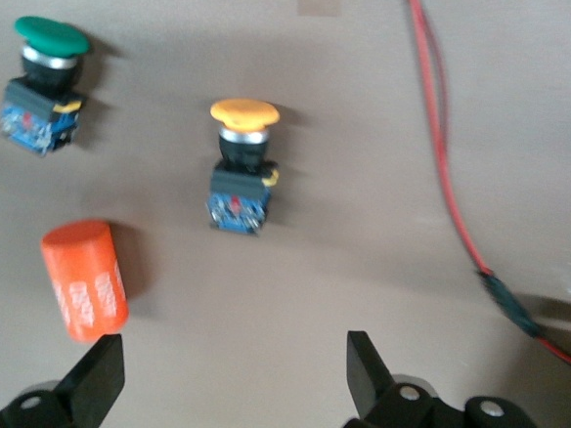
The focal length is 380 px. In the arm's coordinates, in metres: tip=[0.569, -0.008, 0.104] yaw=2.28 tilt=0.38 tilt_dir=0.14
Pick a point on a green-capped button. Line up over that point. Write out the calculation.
Green-capped button: pixel (55, 39)
Where the gripper would land: (279, 225)
Error right in the image ~ -0.128 m
Error up in the image ~ 0.122 m
Image right, in the arm's axes = (cos(yaw), sin(yaw)) = (cos(2.28), sin(2.28)) = (-0.651, 0.759)
Image up, in the arm's axes = (-sin(yaw), cos(yaw)) = (-0.759, -0.651)
Move = error right * image right + error up * image up = -0.128 * (-0.651, 0.759) + 0.122 * (-0.759, -0.651) = (-0.009, -0.177) m
New position = tip + move = (0.569, -0.008) + (-0.009, -0.177) = (0.560, -0.185) m
Length of the move = sqrt((-0.009)**2 + (-0.177)**2) = 0.177 m
Lined up before the move (within 0.02 m)? 0.177 >= 0.02, so no
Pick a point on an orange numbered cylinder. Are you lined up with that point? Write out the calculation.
Orange numbered cylinder: pixel (78, 249)
Where the gripper would land: (279, 225)
Error right in the image ~ -0.133 m
Error up in the image ~ -0.011 m
Image right, in the arm's axes = (cos(yaw), sin(yaw)) = (cos(2.28), sin(2.28)) = (-0.651, 0.759)
Image up, in the arm's axes = (-sin(yaw), cos(yaw)) = (-0.759, -0.651)
Move = error right * image right + error up * image up = -0.133 * (-0.651, 0.759) + (-0.011) * (-0.759, -0.651) = (0.095, -0.094) m
New position = tip + move = (0.569, -0.008) + (0.095, -0.094) = (0.664, -0.102) m
Length of the move = sqrt(0.095**2 + (-0.094)**2) = 0.134 m
Lined up (within 0.02 m)? 0.134 >= 0.02, so no
